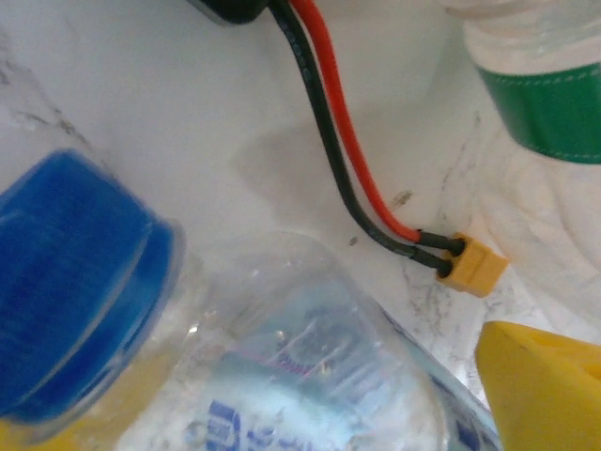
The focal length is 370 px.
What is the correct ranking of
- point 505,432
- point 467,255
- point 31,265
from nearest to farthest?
1. point 31,265
2. point 505,432
3. point 467,255

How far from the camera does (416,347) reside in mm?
126

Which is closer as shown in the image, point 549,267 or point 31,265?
point 31,265

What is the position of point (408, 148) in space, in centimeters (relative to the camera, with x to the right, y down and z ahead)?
(2.6, -1.8, 8.8)

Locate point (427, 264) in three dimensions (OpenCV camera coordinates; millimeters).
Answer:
(37, 12, 105)

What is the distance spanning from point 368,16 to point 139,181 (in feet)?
0.180

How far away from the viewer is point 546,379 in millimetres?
69

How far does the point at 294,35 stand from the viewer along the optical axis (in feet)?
0.215

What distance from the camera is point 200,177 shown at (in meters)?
0.075

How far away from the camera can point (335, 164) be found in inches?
3.17

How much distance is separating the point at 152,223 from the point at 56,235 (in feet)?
0.057

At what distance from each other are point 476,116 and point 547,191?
0.042 metres

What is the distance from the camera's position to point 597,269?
5.56 inches

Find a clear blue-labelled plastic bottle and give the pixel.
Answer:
[310, 376]

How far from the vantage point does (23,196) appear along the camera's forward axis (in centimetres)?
6.0

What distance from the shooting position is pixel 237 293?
0.090 metres

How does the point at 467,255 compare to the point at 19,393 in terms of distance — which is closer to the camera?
the point at 19,393

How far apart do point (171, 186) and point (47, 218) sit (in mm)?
22
